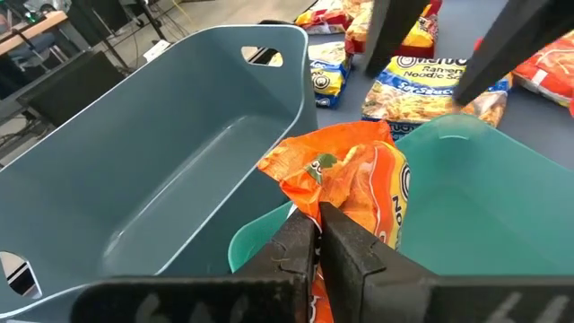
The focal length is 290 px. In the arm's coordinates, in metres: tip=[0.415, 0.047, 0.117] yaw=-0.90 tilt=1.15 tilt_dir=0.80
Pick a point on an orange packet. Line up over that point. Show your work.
Orange packet: at (349, 183)
Going straight down, the gripper lands at: (316, 214)
Offset right in the image ≈ 0.015 m
Offset up in the image ≈ 0.006 m
Image right, in the arm's axes = (cos(yaw), sin(yaw)) = (cos(-0.90), sin(-0.90)) = (0.622, -0.783)
Image up, in the arm's axes = (-sin(yaw), cos(yaw)) = (0.783, 0.622)
Move = offset right × image right + offset up × image up = 0.015 × (0.622, -0.783) + 0.006 × (0.783, 0.622) = (0.014, -0.008) m
Goal = tip + move = (0.415, 0.047) + (0.014, -0.008) = (0.429, 0.039) m
Distance to move = √(0.014² + (-0.008)²) = 0.016 m
Already lined up (within 0.02 m)? 0.016 < 0.02, so yes
